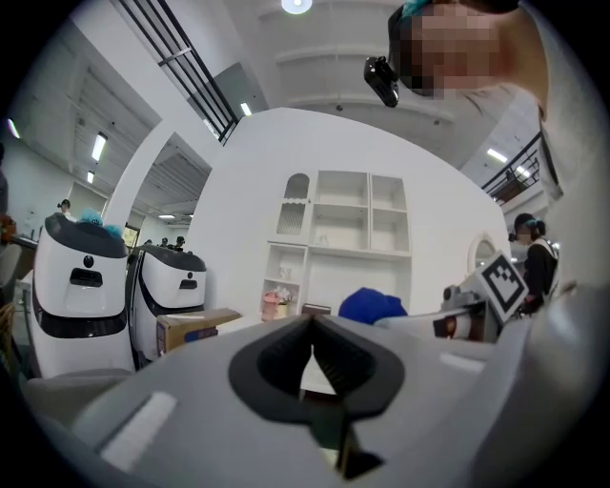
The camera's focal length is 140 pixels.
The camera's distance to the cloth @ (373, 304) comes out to 14.5 centimetres.
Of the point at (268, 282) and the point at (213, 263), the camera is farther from the point at (213, 263).
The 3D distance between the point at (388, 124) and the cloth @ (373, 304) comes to 545.1 centimetres.
